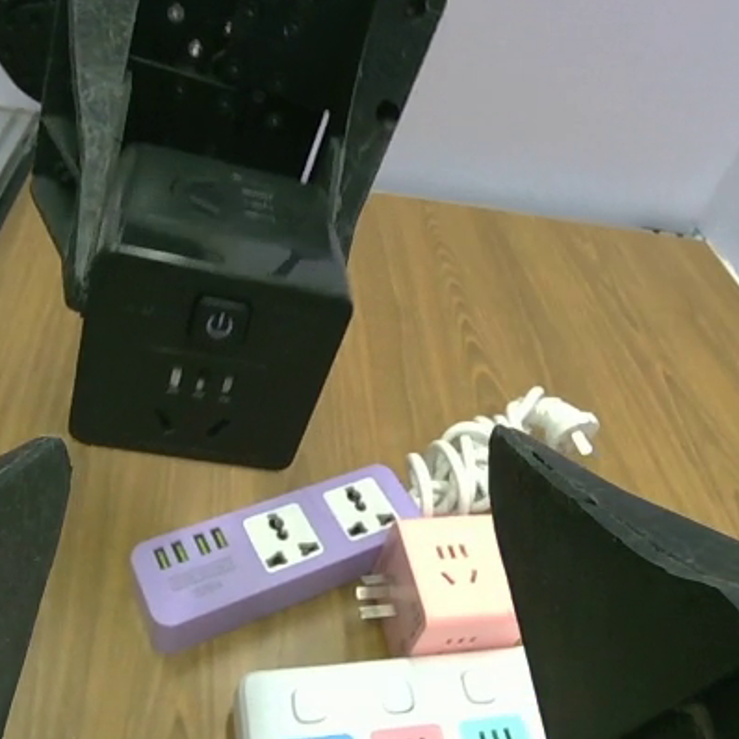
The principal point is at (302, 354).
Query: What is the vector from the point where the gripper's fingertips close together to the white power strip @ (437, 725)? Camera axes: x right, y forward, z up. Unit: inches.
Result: (2.6, 7.2, -5.9)
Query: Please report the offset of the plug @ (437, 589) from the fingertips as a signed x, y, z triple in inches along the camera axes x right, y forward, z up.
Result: (2.7, 7.9, -3.7)
